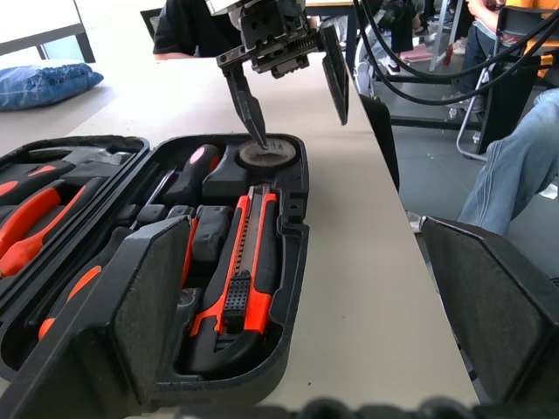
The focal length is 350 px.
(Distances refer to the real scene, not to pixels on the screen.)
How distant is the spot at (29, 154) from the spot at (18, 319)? around 0.229 m
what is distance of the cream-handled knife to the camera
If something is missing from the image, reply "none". none
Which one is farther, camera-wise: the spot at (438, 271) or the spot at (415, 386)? the spot at (415, 386)
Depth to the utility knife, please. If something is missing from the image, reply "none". around 0.187 m
